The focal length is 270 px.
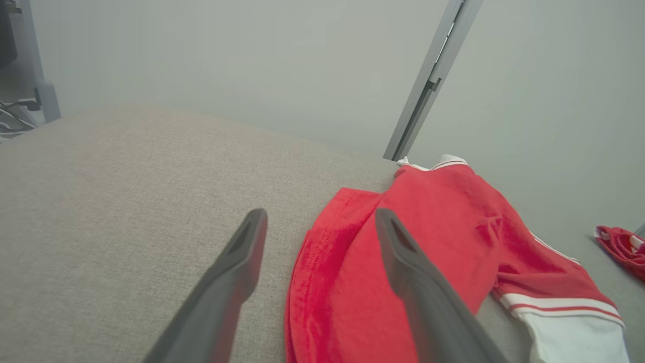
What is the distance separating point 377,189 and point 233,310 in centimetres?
30.7

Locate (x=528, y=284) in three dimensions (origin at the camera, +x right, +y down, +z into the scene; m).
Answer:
(0.191, 0.095, 0.238)

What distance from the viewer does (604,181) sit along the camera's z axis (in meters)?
0.82

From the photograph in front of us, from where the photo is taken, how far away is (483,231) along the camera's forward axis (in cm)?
27.6

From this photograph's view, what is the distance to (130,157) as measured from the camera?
0.29 meters

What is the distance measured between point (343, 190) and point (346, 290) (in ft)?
0.46

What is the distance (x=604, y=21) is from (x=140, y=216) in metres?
1.00

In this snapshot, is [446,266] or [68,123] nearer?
[446,266]

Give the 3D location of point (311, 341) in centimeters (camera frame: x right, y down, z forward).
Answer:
(-0.7, 10.2, 16.6)

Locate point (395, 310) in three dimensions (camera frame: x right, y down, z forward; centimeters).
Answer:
(5.0, 8.9, 18.0)

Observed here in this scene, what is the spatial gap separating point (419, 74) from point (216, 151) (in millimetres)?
554

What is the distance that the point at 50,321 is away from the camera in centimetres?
14.8

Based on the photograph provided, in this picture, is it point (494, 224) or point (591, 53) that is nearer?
point (494, 224)

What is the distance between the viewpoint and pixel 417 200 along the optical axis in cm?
29.9

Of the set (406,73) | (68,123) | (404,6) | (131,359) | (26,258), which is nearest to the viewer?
(131,359)

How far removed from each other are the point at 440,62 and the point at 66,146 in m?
0.74

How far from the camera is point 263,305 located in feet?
0.62

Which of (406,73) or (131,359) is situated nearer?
(131,359)

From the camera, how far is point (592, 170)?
80.3 centimetres

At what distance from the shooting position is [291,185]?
31.7cm

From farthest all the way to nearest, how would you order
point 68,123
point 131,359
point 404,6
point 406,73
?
point 406,73
point 404,6
point 68,123
point 131,359

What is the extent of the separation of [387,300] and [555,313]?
177mm

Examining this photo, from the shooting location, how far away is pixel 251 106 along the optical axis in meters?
0.72
